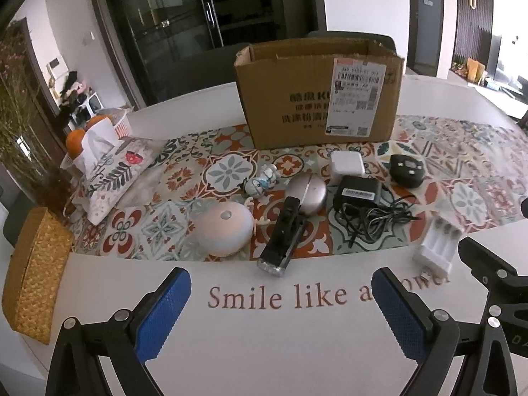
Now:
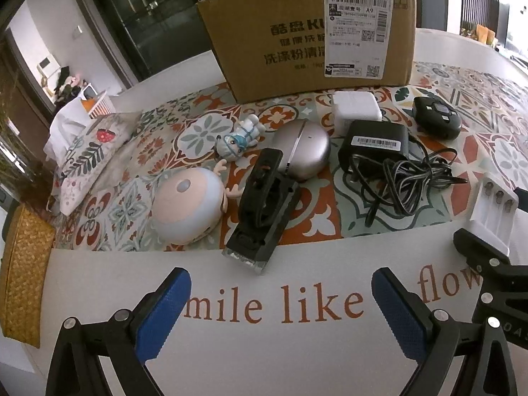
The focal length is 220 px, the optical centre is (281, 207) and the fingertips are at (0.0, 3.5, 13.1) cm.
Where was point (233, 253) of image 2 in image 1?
[264, 262]
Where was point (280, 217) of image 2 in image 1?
[295, 240]
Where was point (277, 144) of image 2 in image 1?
[292, 191]
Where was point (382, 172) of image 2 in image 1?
[359, 215]
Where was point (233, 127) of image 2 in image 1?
[255, 171]
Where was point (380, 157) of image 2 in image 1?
[360, 204]
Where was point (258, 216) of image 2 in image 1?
[285, 239]
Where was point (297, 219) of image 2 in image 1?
[304, 242]
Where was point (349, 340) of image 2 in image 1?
[338, 319]
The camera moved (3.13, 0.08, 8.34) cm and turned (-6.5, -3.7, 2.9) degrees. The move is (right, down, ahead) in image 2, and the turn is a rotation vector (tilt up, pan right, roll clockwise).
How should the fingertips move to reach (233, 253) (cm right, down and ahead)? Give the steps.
Match in image 1: (264, 262)
Lens distortion: small
Without the rotation = (264, 262) rotated by (6.5, 3.7, -2.9) degrees = (281, 236)
Parallax in x = 281 - 233 = 48 px
Pixels from centre = 281 - 281 = 0 px
Depth = (focal length * move right - pixels from centre * move ahead) / parallax = (220 * 3.13 - 0 * 8.34) / 48 = (688.6 - 0) / 48 = 688.6 / 48 = 14.3 cm
Right of the camera ≈ -3.3 cm
Down from the camera ≈ 3.1 cm
From the fingertips = (right, down, depth) - fingertips = (-3.3, 3.1, 14.3) - (0.0, 3.5, 13.1) = (-3.3, -0.4, 1.2) cm
Between the fingers? maybe
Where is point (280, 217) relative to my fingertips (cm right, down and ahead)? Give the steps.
Match in image 1: (295, 240)
Lens distortion: small
Without the rotation = (295, 240) rotated by (6.5, 3.7, -2.9) degrees = (310, 214)
Parallax in x = 310 - 280 = 30 px
Pixels from centre = 310 - 281 = 29 px
Depth = (focal length * move right - pixels from centre * move ahead) / parallax = (220 * 3.13 - 29 * 8.34) / 30 = (688.6 - 241.86) / 30 = 446.74 / 30 = 14.9 cm
Right of the camera = (x - centre x) * depth / focal length = (280 - 281) * 14.9 / 220 = -0.1 cm
Down from the camera = (y - centre y) * depth / focal length = (217 - 207) * 14.9 / 220 = 0.7 cm
From the fingertips = (right, down, depth) - fingertips = (-0.1, 0.7, 14.9) - (0.0, 3.5, 13.1) = (-0.1, -2.8, 1.8) cm
Between the fingers? no
